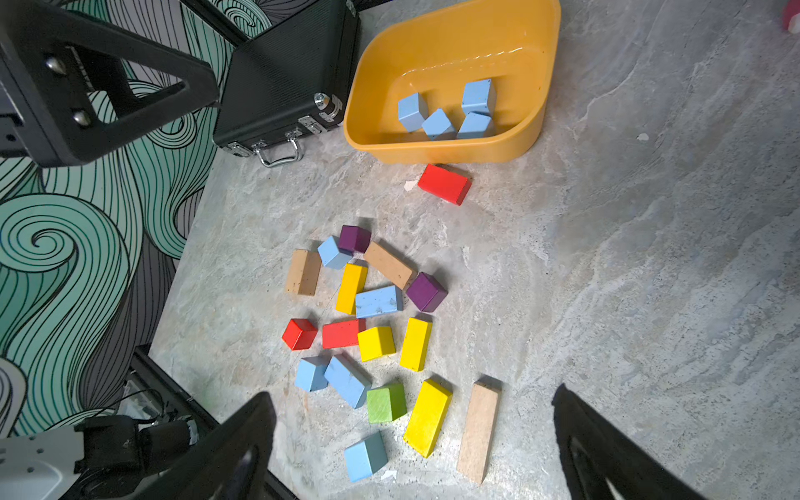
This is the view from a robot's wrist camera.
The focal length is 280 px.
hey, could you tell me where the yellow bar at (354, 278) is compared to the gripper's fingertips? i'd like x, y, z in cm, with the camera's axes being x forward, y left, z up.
(27.3, 6.9, 1.2)
